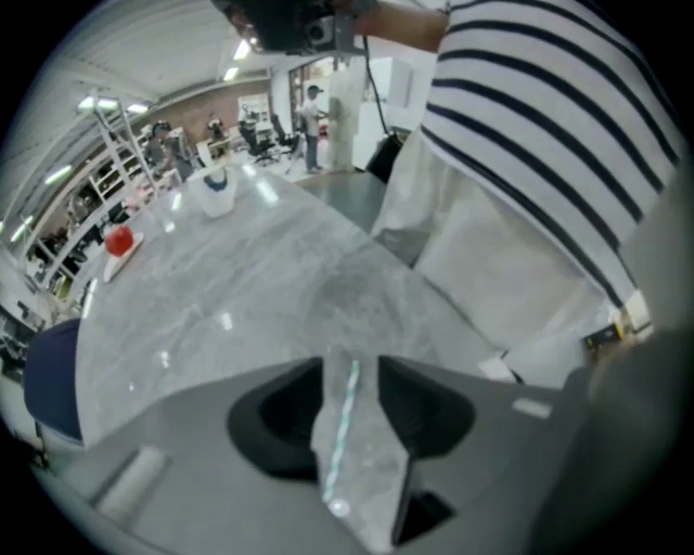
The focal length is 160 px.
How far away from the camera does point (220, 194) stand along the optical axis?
0.833 feet

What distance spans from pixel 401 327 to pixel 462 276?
0.107 meters

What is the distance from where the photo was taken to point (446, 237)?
199 mm

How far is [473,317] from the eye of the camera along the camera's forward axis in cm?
18.6

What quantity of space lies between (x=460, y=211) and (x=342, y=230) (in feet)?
0.589

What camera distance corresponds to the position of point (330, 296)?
202 millimetres

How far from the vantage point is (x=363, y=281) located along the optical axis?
0.709 feet

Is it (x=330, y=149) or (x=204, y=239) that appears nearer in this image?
(x=204, y=239)

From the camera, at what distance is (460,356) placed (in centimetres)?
16.4

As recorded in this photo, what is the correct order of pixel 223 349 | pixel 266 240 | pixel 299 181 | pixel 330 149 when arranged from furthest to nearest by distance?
pixel 330 149 > pixel 299 181 > pixel 266 240 > pixel 223 349

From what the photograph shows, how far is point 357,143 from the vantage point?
7.165ft

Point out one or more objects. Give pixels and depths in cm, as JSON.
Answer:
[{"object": "thin straw", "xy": [341, 428], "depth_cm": 12.2}, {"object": "cup", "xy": [216, 186], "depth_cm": 23.8}]

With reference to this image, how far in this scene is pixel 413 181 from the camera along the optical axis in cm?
22.3

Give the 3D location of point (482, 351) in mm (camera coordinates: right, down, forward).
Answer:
(173, 94, 166)

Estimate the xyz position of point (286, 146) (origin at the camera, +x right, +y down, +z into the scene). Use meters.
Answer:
(-1.550, -3.360, 3.331)

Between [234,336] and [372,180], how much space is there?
8.712ft

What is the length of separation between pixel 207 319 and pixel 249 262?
10.1 cm

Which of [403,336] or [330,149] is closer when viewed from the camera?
[403,336]
